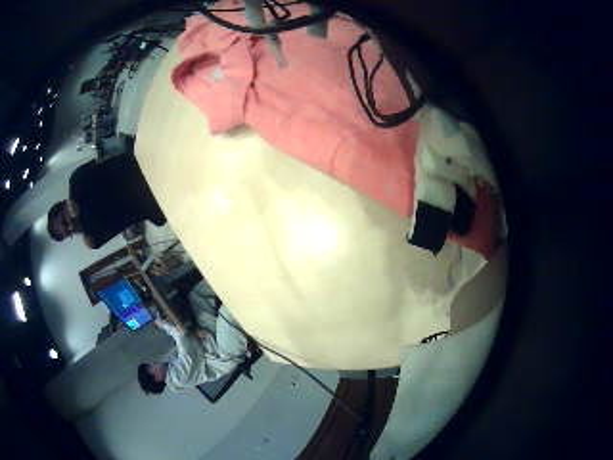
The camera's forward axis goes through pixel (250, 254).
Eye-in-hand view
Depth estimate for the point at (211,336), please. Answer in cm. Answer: About 100.1 centimetres from the camera.
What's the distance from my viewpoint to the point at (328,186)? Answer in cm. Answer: 11.0 centimetres.
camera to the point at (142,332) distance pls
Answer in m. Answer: Estimated at 1.690 metres.
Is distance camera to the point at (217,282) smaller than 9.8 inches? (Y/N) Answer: N.
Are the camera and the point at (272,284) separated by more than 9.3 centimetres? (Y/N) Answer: Y.
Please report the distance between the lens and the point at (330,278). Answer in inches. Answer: Somewhere near 5.8 inches.
